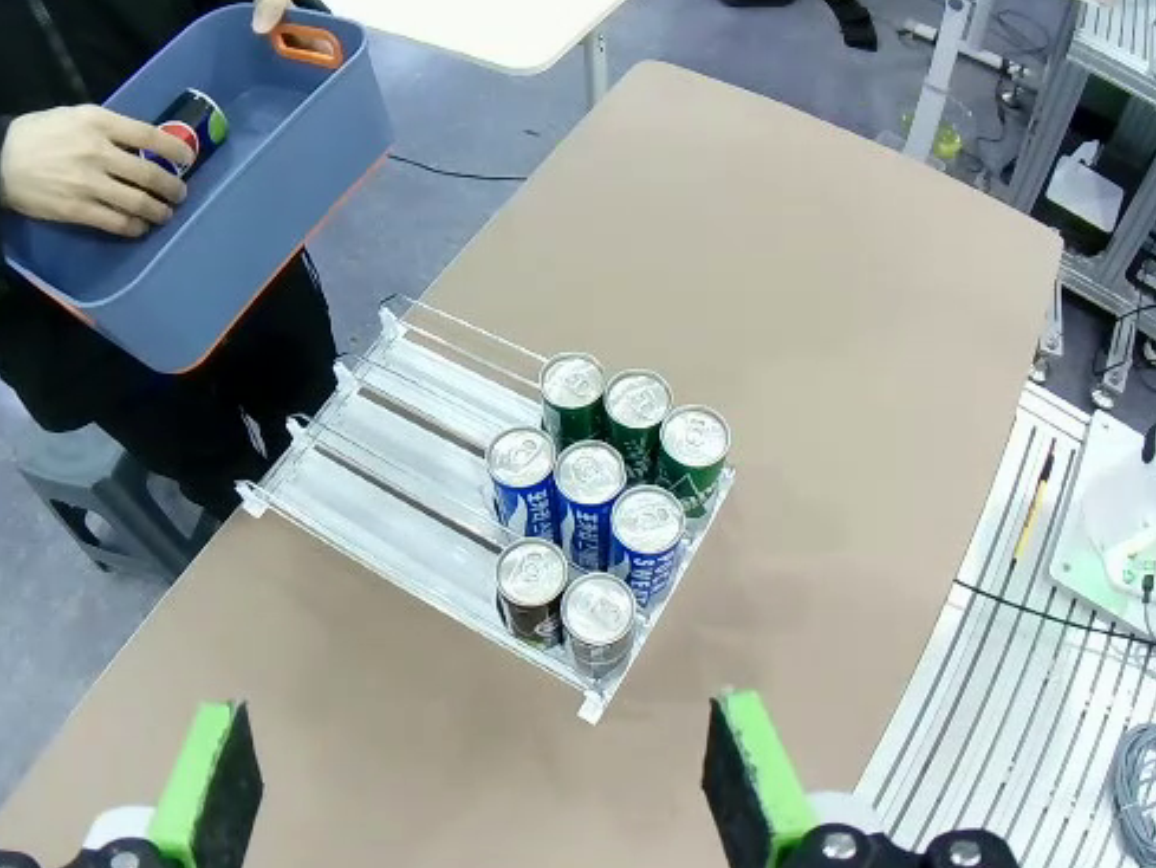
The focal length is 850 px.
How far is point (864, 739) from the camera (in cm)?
61.7
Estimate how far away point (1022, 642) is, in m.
0.753
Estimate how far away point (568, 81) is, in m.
2.396
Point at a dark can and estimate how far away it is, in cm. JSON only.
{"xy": [530, 571], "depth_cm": 59.2}
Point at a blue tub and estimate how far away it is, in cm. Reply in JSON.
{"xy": [166, 289], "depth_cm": 51.5}
